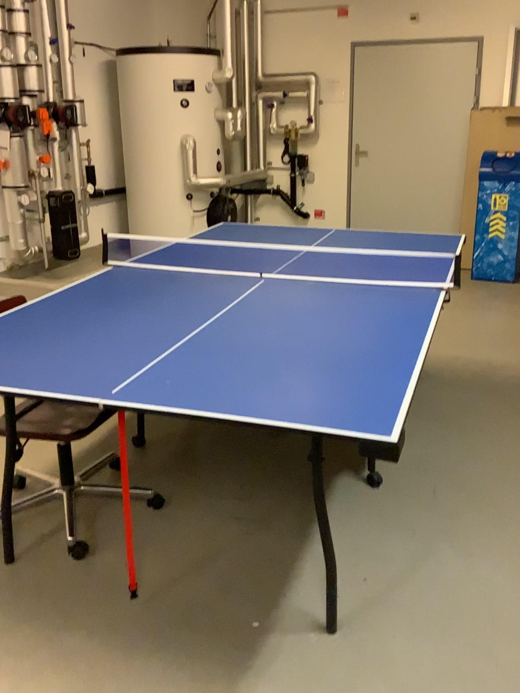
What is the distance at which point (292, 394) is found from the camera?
1.82m

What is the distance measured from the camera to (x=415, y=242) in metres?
3.39

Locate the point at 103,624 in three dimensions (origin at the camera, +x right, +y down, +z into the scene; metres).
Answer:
(-0.46, 0.82, 2.14)

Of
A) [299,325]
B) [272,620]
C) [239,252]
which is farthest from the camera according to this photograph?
[239,252]

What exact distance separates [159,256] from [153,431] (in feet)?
2.69

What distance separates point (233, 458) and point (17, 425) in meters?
0.96

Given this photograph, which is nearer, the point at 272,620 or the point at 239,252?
the point at 272,620

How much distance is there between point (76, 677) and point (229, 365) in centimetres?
92

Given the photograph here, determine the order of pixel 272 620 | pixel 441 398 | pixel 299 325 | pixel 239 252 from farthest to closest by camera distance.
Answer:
pixel 441 398 → pixel 239 252 → pixel 299 325 → pixel 272 620

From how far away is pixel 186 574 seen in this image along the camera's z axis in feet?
7.69

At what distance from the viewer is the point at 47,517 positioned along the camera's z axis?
2719 mm

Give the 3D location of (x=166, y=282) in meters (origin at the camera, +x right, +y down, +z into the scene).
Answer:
(-0.39, -0.27, 2.92)

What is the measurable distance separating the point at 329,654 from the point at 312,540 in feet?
1.78

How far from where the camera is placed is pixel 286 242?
306cm

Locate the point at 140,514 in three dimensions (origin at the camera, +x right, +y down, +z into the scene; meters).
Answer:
(-0.44, 0.62, 2.65)

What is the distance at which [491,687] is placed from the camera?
1.87 metres

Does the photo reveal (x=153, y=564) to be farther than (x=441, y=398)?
No

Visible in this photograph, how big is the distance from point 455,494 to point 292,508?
0.64 meters

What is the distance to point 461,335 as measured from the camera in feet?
15.0

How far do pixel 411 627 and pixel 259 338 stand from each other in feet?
3.17

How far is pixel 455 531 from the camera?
2532mm

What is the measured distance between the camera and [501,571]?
91.3 inches

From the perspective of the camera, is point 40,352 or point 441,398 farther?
point 441,398
